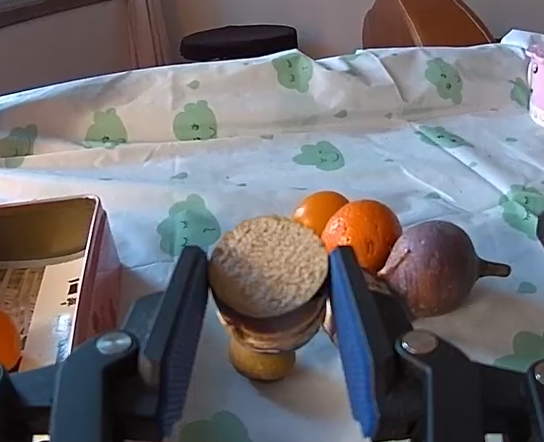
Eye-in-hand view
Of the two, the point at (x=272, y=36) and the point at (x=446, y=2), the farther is the point at (x=272, y=36).
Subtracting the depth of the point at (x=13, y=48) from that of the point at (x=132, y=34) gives eighty-four centimetres.
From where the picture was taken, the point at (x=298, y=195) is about thirty-two centimetres away.
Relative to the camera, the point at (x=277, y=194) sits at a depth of thirty-three centimetres.
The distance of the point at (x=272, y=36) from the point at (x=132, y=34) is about eighty-two centimetres.
